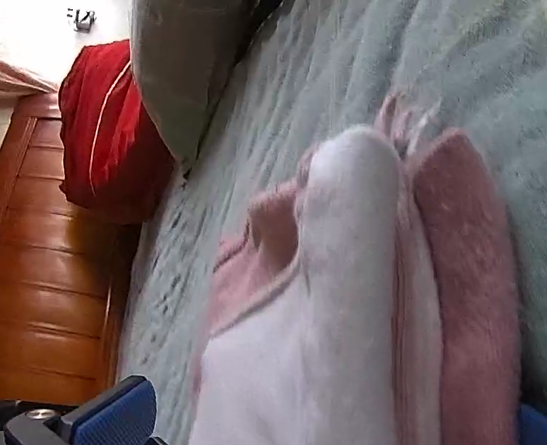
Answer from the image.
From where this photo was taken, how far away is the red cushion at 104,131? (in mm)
1278 mm

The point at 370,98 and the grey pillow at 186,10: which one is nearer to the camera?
the point at 370,98

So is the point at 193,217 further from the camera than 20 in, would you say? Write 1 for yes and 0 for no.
1

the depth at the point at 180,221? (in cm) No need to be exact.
83 cm

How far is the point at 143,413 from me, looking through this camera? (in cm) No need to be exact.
12 cm

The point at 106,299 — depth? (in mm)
1542 mm

